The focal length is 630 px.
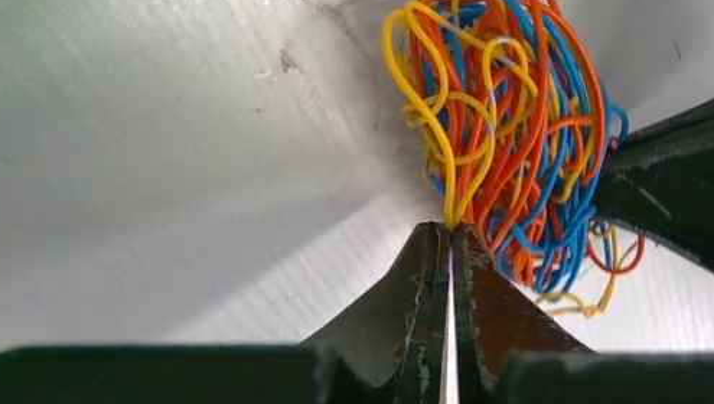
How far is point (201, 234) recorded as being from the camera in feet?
0.50

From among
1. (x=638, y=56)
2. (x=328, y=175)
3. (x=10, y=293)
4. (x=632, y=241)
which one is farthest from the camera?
(x=632, y=241)

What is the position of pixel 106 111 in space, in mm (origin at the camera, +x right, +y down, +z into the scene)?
(-51, -19, 137)

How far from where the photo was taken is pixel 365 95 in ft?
0.52

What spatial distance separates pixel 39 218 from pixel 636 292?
0.20m

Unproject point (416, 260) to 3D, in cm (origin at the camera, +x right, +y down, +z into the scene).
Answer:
(1.1, 1.0, 11.3)

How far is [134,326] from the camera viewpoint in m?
0.15

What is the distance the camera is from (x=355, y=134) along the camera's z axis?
0.16 metres

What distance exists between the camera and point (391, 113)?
16.4 cm

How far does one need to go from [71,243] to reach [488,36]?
0.10 meters

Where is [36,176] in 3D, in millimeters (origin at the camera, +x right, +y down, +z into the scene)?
(-64, -5, 136)

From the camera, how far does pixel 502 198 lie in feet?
0.50

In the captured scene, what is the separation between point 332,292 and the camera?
174mm

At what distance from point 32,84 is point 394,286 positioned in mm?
83

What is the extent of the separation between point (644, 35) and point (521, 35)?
79 millimetres

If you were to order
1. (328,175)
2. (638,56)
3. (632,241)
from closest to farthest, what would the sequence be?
(328,175) → (638,56) → (632,241)

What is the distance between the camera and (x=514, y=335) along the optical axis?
3.08 inches

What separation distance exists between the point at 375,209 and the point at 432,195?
0.059 feet

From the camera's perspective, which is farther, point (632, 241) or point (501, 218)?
point (632, 241)

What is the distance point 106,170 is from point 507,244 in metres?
0.10

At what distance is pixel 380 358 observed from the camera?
0.07m

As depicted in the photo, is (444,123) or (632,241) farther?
(632,241)

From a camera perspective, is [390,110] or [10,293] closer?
[10,293]
